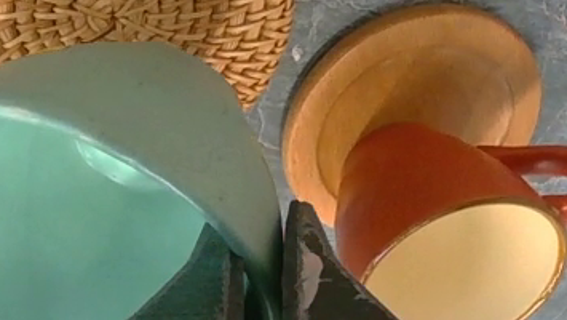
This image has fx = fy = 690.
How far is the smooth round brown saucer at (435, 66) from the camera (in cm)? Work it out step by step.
Actual size ≈ 8.6 cm
Opposite edges: (281, 150), (529, 48)
Apparent size = √((529 - 281)² + (150 - 48)²) = 268 px
Depth = focal length × actual size / apparent size = 690 × 8.6 / 268 = 22.1 cm
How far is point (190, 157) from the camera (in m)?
0.113
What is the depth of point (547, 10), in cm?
22.2
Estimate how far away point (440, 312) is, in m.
0.199
